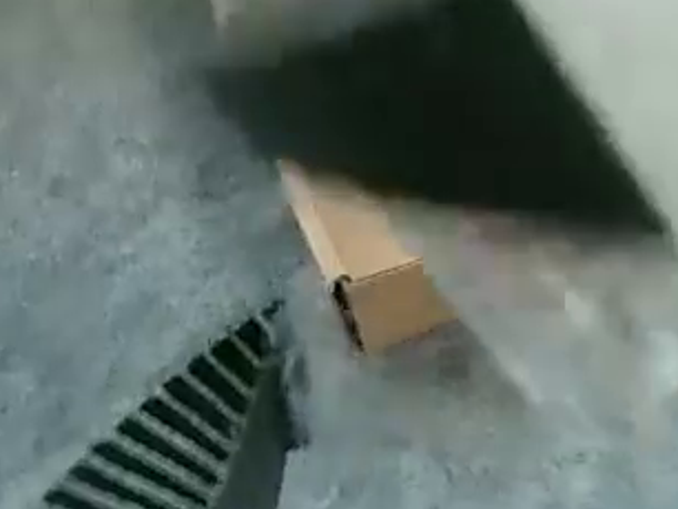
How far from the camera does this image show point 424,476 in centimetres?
24.6

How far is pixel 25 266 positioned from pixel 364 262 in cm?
11.6

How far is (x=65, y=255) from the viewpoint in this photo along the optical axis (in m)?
0.295

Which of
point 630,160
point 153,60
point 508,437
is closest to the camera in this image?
point 630,160

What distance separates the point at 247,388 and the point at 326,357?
15.2 centimetres

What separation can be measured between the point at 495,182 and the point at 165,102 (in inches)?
9.46

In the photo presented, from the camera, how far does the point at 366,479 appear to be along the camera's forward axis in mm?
249

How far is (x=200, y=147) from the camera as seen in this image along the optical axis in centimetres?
30.8

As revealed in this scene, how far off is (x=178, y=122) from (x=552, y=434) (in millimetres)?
150

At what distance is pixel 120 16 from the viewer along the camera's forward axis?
344 mm

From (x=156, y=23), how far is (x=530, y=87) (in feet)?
0.898

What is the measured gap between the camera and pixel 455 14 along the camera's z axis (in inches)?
3.26

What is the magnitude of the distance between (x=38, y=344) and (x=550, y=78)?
8.85 inches

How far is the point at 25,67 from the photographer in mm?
338

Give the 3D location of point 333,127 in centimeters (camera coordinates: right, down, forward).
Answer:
(-0.1, -1.2, 9.6)

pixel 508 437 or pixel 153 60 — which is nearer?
pixel 508 437

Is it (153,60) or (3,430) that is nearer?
(3,430)

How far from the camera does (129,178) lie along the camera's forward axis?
306mm

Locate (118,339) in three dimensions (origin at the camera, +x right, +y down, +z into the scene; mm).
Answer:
(-60, 23, 278)

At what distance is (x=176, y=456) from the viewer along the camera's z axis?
10.4cm

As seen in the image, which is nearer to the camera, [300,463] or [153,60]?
[300,463]

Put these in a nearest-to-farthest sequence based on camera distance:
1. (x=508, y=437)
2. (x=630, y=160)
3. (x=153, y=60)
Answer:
(x=630, y=160) → (x=508, y=437) → (x=153, y=60)

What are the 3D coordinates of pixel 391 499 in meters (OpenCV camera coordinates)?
(0.012, 0.058, 0.245)
